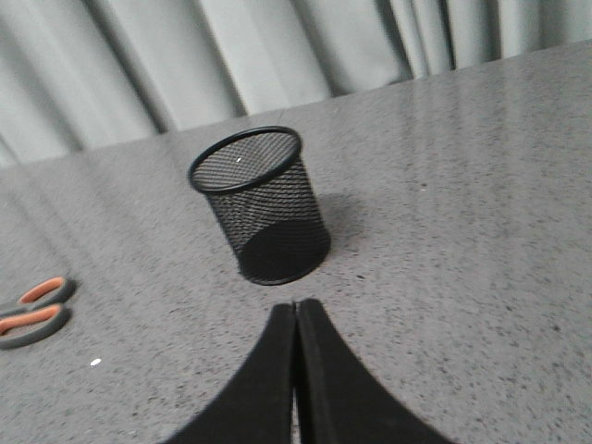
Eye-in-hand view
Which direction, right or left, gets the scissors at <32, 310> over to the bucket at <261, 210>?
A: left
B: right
B
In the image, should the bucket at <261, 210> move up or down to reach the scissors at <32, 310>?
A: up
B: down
B
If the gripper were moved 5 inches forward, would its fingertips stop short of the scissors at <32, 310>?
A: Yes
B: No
A
